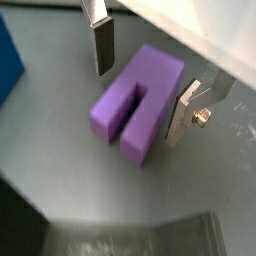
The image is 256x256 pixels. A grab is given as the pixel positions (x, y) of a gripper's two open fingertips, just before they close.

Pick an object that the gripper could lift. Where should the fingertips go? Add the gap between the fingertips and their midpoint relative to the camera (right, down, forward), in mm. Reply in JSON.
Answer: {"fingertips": [[119, 68], [182, 114]], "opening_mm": 84, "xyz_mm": [25, -32, 172]}

